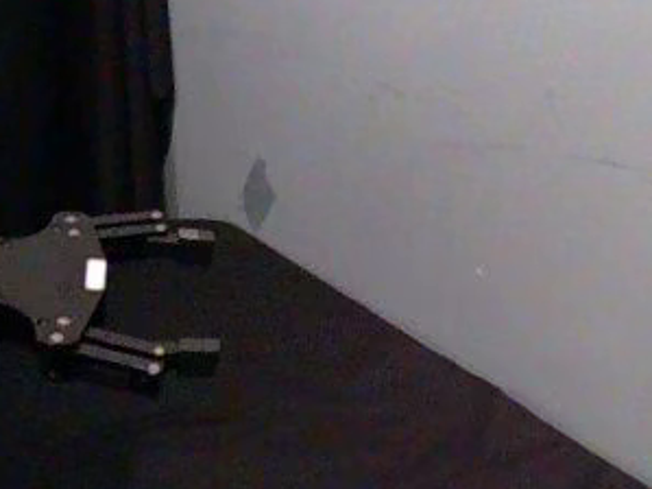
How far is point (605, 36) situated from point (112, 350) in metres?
0.318

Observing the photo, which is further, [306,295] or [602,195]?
[306,295]

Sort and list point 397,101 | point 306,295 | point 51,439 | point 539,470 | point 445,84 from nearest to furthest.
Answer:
point 539,470 < point 51,439 < point 445,84 < point 397,101 < point 306,295

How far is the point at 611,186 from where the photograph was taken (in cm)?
49.7

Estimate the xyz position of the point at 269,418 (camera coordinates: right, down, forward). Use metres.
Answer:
(-0.036, 0.113, 0.558)

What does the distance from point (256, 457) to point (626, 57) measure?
31.5 cm

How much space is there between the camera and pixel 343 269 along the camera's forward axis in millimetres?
772

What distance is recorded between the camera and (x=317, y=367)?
0.622 m

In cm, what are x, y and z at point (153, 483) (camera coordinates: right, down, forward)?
(-9.8, 13.6, 49.1)

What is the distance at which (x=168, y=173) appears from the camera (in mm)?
1090

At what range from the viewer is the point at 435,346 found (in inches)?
26.20

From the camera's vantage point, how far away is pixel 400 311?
70.4cm

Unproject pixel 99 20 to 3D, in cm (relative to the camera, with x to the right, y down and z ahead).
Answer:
(-23.9, -23.5, 99.1)

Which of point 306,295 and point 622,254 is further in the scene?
point 306,295

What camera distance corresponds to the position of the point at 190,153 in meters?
1.028

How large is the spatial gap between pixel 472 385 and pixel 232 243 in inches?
14.19

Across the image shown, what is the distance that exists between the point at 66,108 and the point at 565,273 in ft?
2.256

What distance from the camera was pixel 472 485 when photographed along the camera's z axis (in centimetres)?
48.1

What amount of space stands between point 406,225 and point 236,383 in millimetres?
185

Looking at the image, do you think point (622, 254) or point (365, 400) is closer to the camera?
point (622, 254)

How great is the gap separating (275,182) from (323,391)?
0.317 metres

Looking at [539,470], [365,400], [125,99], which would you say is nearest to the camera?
[539,470]

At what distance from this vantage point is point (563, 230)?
53.4 centimetres
